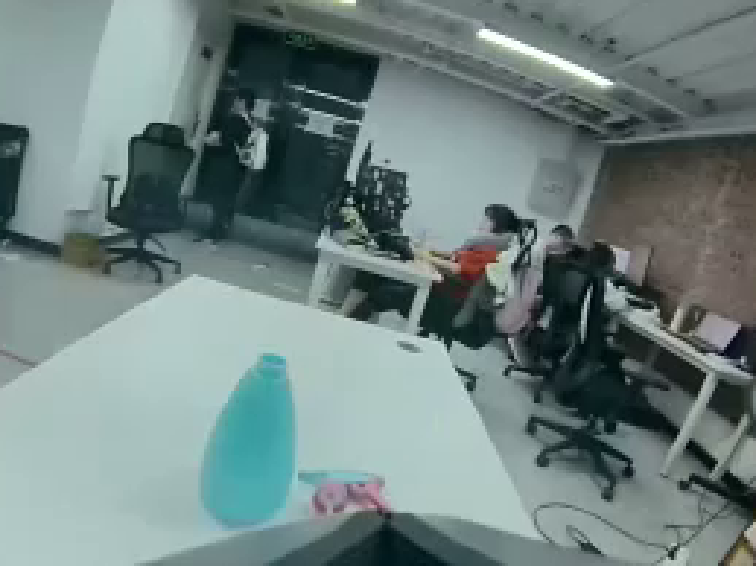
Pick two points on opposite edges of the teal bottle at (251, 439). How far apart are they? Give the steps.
Real span ≈ 6.6 cm
Endpoints: (211, 436), (292, 444)
Span in pixels = √((292 − 211)² + (444 − 436)²) = 81 px
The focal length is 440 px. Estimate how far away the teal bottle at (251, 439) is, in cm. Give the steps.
Depth = focal length × real span / span in pixels = 440 × 6.6 / 81 = 35.9 cm
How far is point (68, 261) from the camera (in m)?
2.879
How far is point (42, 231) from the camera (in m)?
2.867
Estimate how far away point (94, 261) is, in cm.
295.4
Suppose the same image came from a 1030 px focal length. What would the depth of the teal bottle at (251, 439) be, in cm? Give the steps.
Depth = focal length × real span / span in pixels = 1030 × 6.6 / 81 = 83.9 cm
